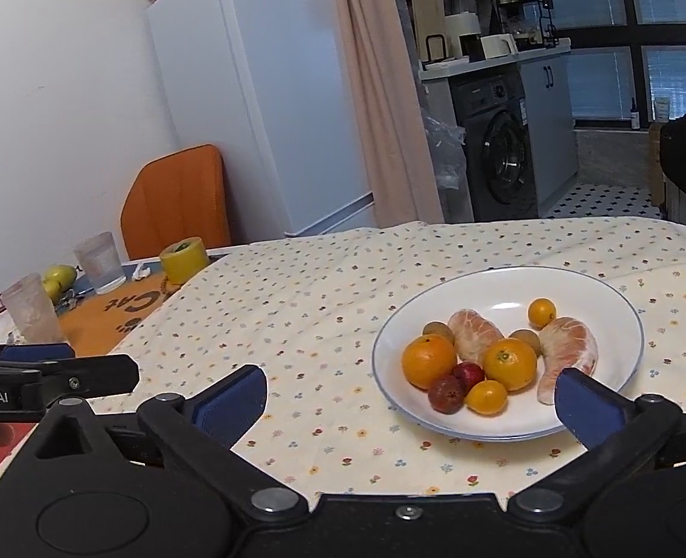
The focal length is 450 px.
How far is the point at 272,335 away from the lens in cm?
48.4

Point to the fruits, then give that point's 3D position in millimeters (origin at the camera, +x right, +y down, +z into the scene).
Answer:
[499,356], at (108, 55, 300)

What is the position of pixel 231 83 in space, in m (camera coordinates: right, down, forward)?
(-0.316, -0.520, 1.118)

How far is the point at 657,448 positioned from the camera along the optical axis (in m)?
0.064

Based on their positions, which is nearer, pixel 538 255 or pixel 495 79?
pixel 538 255

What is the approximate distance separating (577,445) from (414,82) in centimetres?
135.1

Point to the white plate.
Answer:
(607, 304)

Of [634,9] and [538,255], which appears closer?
[538,255]

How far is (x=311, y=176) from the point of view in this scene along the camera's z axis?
4.096 ft

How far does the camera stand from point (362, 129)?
1.334 meters

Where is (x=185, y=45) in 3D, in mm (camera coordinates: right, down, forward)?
(-509, -701, 1192)

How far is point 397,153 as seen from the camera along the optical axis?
1381mm

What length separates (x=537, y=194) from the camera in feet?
7.134

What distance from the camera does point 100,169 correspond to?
1320mm

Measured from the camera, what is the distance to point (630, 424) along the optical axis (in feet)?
0.229

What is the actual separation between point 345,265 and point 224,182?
88.1 centimetres

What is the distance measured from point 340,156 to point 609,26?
205.3cm

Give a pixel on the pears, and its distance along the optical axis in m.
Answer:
(59, 275), 0.868 m

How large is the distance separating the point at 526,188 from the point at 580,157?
79.9 cm

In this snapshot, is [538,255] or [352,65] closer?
[538,255]
